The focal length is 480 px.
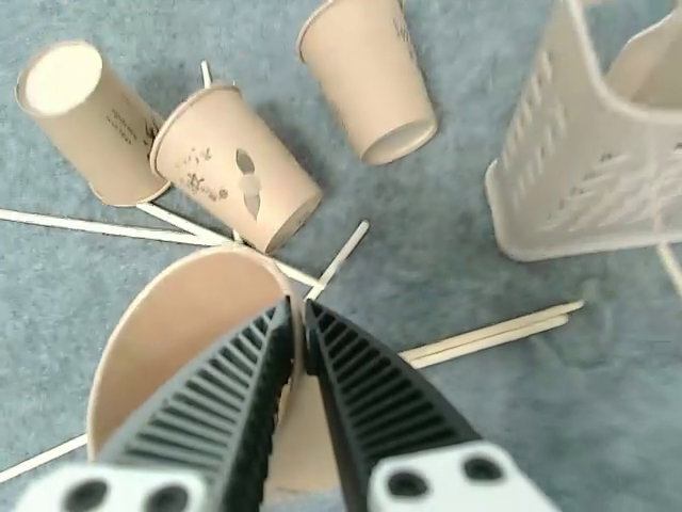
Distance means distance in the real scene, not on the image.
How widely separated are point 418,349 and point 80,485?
0.236 m

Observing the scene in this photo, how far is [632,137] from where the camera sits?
165 millimetres

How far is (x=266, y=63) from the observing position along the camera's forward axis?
1.190 feet

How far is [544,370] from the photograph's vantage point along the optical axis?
0.922 feet

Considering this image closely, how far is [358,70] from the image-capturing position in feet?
0.940

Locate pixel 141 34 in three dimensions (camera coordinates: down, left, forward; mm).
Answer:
(-177, 157, 384)

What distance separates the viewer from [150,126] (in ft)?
1.012

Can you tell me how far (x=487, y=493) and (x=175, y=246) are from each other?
0.294m

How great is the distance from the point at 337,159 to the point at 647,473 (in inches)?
10.28

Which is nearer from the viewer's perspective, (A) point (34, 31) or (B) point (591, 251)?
(B) point (591, 251)

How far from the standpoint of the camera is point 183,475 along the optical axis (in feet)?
0.243

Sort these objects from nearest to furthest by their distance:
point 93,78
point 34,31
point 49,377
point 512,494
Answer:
point 512,494, point 93,78, point 49,377, point 34,31

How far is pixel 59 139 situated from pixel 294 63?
0.558 ft

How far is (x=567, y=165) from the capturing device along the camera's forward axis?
19.8 centimetres

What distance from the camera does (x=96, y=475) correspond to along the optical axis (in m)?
0.074

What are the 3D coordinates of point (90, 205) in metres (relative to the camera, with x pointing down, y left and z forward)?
(-0.037, 0.178, 0.346)

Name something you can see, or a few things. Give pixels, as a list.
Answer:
- paper cup [182,332]
